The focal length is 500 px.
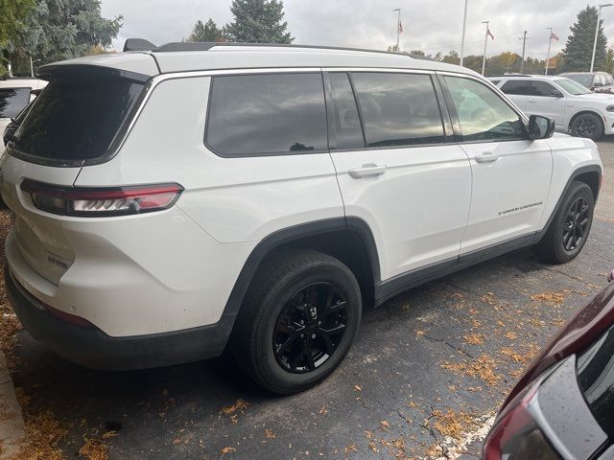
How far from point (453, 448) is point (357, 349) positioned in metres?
1.00

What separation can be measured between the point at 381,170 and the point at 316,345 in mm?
1091

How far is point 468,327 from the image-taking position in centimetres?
363

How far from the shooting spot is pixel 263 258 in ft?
8.38

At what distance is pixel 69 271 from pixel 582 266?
15.0 feet

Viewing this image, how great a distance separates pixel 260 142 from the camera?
8.34 feet

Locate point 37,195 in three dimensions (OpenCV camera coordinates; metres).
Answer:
(-1.18, -0.15, 2.21)

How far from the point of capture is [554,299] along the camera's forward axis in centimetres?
410

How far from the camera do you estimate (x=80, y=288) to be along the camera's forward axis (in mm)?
2119

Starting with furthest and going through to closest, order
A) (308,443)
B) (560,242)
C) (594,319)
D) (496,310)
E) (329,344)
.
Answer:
(560,242) → (496,310) → (329,344) → (308,443) → (594,319)

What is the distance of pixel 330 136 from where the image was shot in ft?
9.29

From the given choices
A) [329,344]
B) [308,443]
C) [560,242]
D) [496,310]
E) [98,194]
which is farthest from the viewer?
[560,242]

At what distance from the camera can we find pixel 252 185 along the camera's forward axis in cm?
241

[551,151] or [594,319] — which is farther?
[551,151]

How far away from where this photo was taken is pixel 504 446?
46.5 inches

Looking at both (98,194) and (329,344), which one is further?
(329,344)

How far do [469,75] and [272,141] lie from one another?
2043 millimetres

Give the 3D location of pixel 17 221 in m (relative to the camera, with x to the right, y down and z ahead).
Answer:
(-1.49, -0.04, 2.59)

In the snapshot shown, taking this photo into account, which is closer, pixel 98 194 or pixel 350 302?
pixel 98 194

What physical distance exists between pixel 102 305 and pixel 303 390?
127 cm

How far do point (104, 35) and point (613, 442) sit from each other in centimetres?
1776

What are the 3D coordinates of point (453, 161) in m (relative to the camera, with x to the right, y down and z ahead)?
(1.00, -0.47, 3.42)

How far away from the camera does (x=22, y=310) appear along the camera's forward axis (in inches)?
98.5
